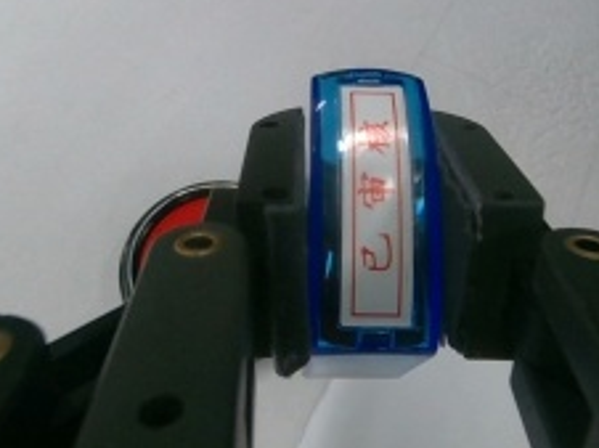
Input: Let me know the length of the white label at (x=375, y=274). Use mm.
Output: 42 millimeters
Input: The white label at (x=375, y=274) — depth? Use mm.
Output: 97 millimeters
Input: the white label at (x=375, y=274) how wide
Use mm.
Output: 11 millimeters
